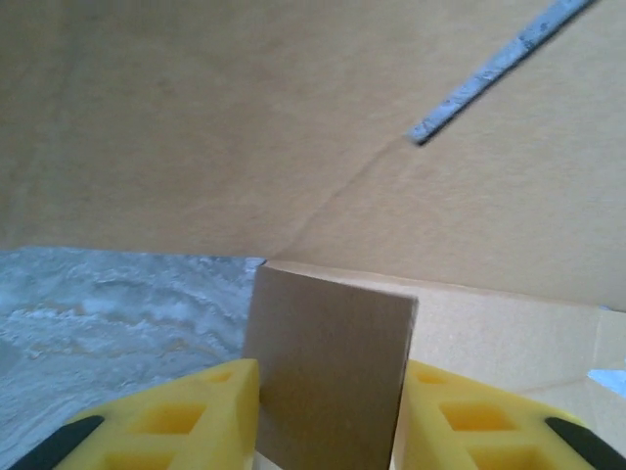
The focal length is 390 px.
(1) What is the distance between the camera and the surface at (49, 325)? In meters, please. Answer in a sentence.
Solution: Relative to the camera, the surface at (49, 325) sits at a depth of 0.183 m.
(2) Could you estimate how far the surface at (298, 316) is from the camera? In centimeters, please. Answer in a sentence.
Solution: The range from the camera to the surface at (298, 316) is 9.0 cm.
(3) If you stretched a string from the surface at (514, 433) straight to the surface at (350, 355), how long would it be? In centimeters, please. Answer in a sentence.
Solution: The surface at (514, 433) and the surface at (350, 355) sit about 3.3 cm from each other.
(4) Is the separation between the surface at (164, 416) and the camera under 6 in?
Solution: Yes.
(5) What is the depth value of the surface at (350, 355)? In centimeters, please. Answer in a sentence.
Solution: The distance between the lens and the surface at (350, 355) is 8.1 cm.
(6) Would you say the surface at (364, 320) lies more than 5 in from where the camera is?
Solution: No.
